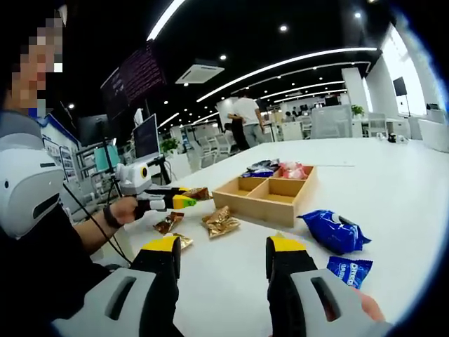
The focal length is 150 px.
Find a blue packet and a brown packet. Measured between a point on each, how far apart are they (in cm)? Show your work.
Blue packet: pixel (339, 234), depth ≈ 13.4 cm
Brown packet: pixel (219, 222), depth ≈ 28.4 cm
Gap across the image ≈ 15.9 cm
Depth gap = 28.4 - 13.4 = 15.0 cm
Straight-line distance = √(gap across the image² + depth gap²) = √(15.9² + 15.0²) = 21.9 cm
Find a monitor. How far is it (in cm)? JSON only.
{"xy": [145, 137], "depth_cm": 82.0}
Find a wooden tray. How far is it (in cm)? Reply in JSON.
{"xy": [275, 208], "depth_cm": 24.1}
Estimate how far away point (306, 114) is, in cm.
491.7
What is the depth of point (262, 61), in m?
3.210
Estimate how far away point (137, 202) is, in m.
0.288
